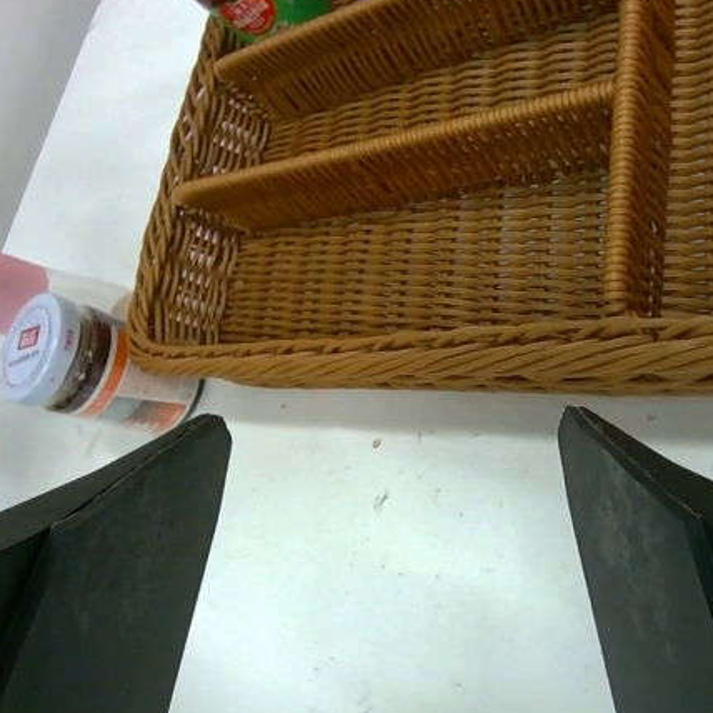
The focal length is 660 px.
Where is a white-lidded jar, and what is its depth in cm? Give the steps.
Location: (65, 363)
Opposite edges: (85, 416), (117, 320)
Size in pixels = √((117 - 85)² + (416 - 320)²) = 101 px
Physical size ≈ 5.5 cm
Depth = focal length · physical size / size in pixels = 660 · 5.5 / 101 = 35.9 cm
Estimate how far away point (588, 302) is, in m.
0.270
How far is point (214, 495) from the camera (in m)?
0.139
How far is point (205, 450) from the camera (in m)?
0.134
